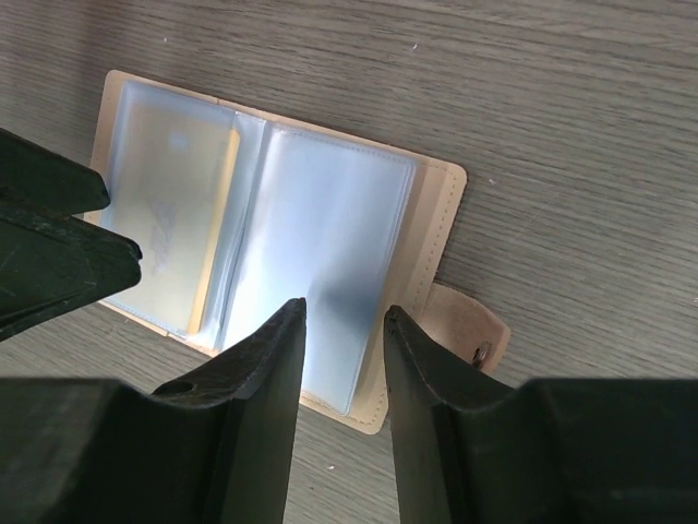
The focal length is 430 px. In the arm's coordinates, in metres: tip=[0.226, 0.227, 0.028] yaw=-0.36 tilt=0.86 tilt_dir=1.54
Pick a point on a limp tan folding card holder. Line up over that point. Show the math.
Limp tan folding card holder: pixel (456, 321)
Where the gripper would land: (349, 309)
Offset right in the picture ≈ 0.037 m
Offset up in the picture ≈ -0.003 m
Picture right, in the arm's axes = (cos(yaw), sin(yaw)) = (cos(-0.36), sin(-0.36)) = (0.936, -0.352)
Picture up, in the arm's axes = (-sin(yaw), cos(yaw)) = (0.352, 0.936)
Move = offset right * picture right + offset up * picture up = 0.037 * (0.936, -0.352) + (-0.003) * (0.352, 0.936) = (0.034, -0.016) m
Goal = tip + move = (0.226, 0.227) + (0.034, -0.016) = (0.260, 0.211) m
Length of the move = sqrt(0.034^2 + (-0.016)^2) = 0.038 m
Lined up before the move (within 0.02 m)? 0.038 >= 0.02, so no
